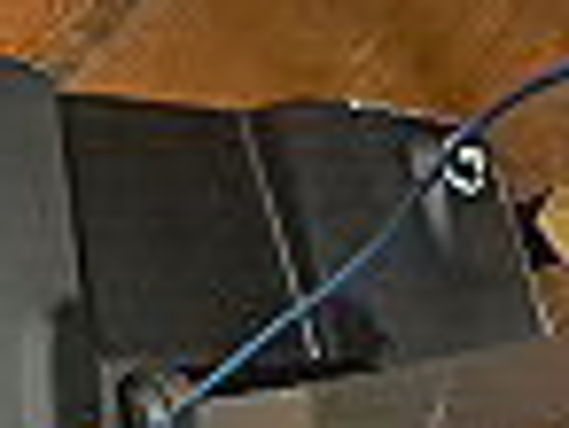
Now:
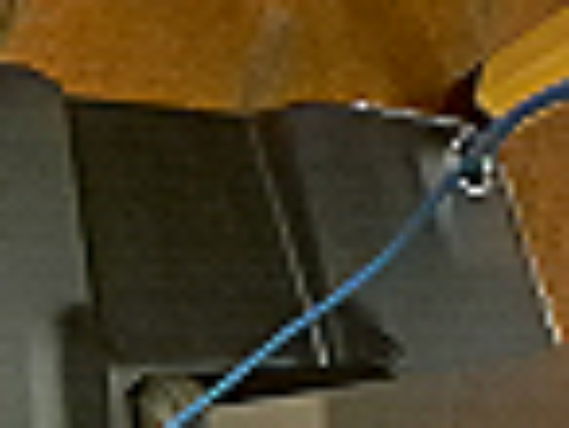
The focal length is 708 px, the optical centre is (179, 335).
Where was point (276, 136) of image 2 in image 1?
[269, 134]
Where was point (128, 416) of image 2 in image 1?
[119, 408]
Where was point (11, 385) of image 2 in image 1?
[3, 379]
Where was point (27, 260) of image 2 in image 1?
[19, 254]
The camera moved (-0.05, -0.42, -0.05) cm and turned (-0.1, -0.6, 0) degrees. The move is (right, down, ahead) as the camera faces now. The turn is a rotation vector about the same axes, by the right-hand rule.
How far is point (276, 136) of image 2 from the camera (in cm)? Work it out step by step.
Same point in image 1: (269, 134)
Lens distortion: small
Corrected for the turn = (269, 134) rotated by (0.1, 0.6, 0) degrees = (277, 132)
Disparity in y = 132 - 136 = -4 px, too small to triangulate
Depth by eye: about 58.4 cm
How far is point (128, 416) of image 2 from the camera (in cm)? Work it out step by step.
Same point in image 1: (119, 408)
Lens distortion: small
Corrected for the turn = (119, 408) rotated by (0.1, 0.6, 0) degrees = (126, 407)
Disparity in y = 407 - 416 = -9 px, too small to triangulate
Depth by eye: about 38.8 cm
